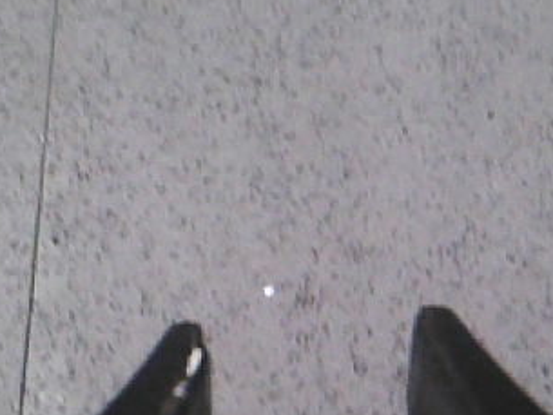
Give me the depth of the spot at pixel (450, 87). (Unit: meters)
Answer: 0.313 meters.
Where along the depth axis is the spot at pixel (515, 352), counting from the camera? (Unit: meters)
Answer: 0.263 meters.
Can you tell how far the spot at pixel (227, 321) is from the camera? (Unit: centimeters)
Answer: 27.4 centimeters.
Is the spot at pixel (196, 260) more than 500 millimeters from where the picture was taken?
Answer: No.
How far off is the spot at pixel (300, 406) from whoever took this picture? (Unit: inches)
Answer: 10.2 inches.
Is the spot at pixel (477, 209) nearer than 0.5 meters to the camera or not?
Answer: Yes.
